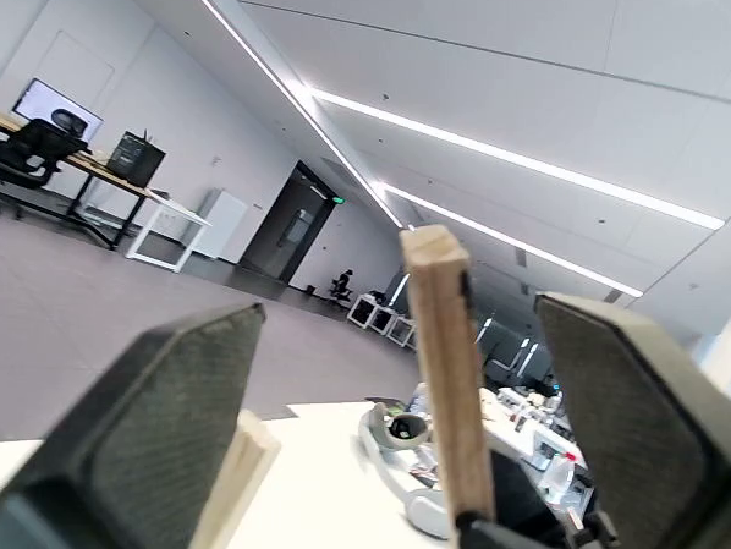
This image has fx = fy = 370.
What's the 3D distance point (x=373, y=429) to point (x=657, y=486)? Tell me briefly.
I'd say 29.2in.
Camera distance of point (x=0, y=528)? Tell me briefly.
Looks like 1.7in.
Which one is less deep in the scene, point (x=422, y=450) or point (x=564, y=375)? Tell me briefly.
Point (x=564, y=375) is nearer the lens.
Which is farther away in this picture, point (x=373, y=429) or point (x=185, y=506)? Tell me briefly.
point (x=373, y=429)
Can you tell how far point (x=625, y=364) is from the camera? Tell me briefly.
Somewhere near 2.4in.
